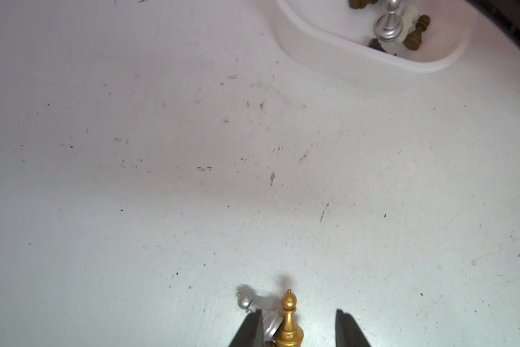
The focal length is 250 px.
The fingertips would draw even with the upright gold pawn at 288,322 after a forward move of 7.6 cm.
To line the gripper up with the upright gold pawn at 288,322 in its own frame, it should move 0.7 cm left and 10.2 cm down.
